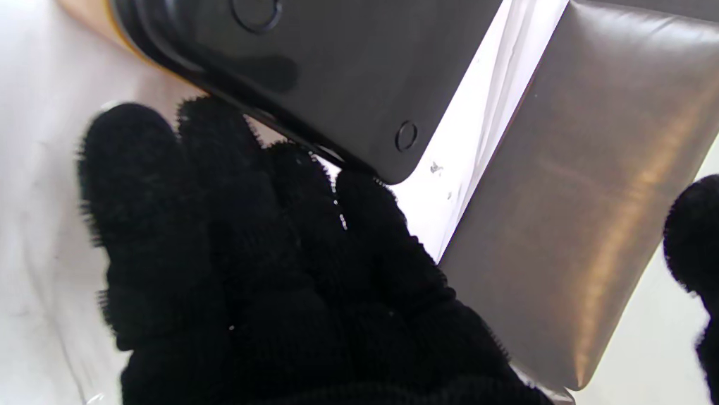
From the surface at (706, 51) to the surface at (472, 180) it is 0.255m.
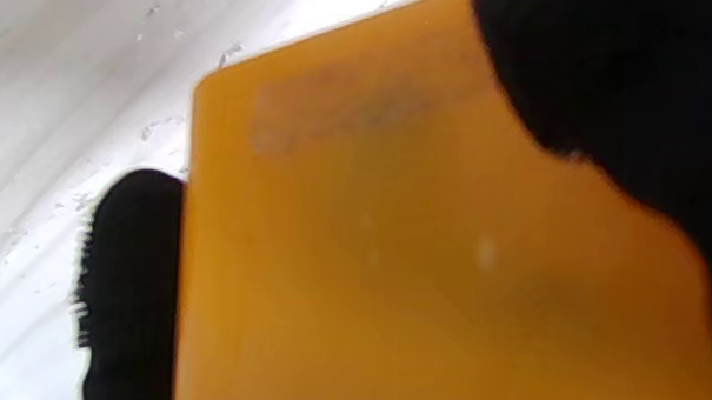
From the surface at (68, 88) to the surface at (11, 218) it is 0.064m.
